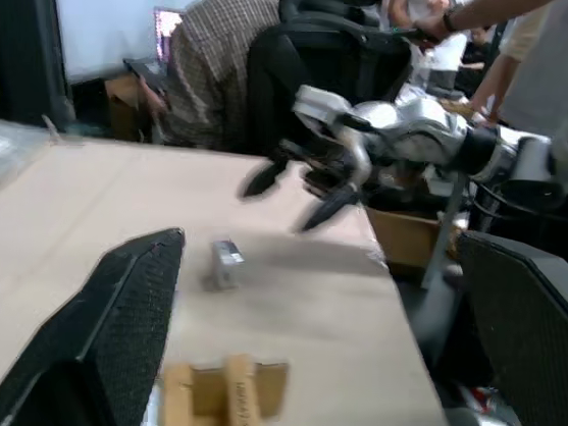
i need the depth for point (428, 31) approximately 978 mm
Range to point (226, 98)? approximately 898 mm
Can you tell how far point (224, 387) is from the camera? approximately 278 mm
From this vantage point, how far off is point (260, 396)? approximately 286 mm
